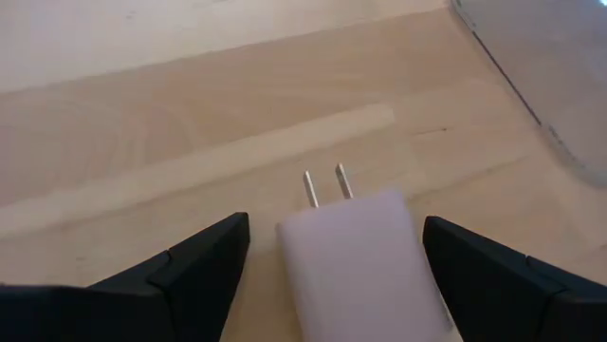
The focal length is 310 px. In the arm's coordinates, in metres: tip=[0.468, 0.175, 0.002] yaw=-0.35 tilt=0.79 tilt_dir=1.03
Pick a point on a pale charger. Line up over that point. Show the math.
Pale charger: pixel (365, 261)
Going straight down, the gripper lands at: (334, 227)
Error right in the image: about 0.001 m
Error up in the image: about -0.015 m
Image right, in the arm's axes = (cos(yaw), sin(yaw)) = (cos(-0.35), sin(-0.35)) = (0.939, -0.343)
Image up, in the arm's axes = (-sin(yaw), cos(yaw)) = (0.343, 0.939)
Move = error right * image right + error up * image up = 0.001 * (0.939, -0.343) + (-0.015) * (0.343, 0.939) = (-0.004, -0.014) m
Target = tip + move = (0.468, 0.175) + (-0.004, -0.014) = (0.464, 0.161) m
Distance to move = sqrt((-0.004)^2 + (-0.014)^2) = 0.015 m
Already lined up (within 0.02 m)? 0.015 < 0.02, so yes
